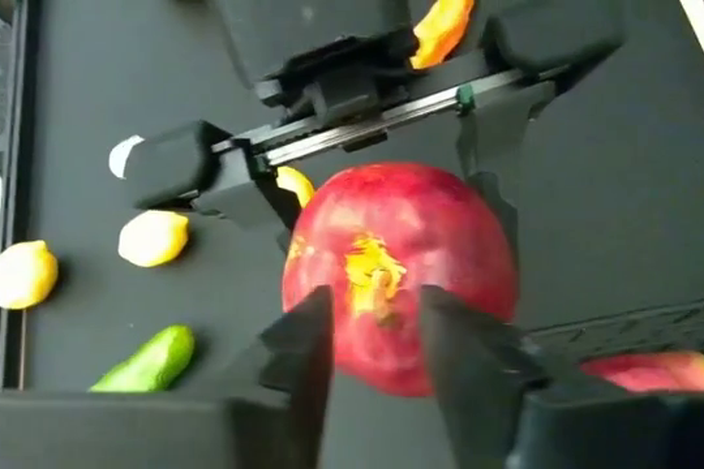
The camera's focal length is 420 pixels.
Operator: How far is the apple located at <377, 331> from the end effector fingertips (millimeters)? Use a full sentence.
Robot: The apple located at <377, 331> lies roughly 15 millimeters from the fingertips.
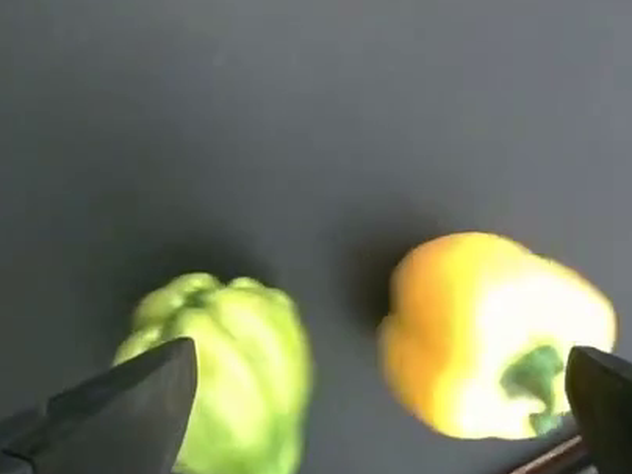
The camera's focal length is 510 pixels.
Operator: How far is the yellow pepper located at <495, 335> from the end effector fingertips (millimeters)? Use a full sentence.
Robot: The yellow pepper located at <495, 335> lies roughly 76 millimeters from the fingertips.
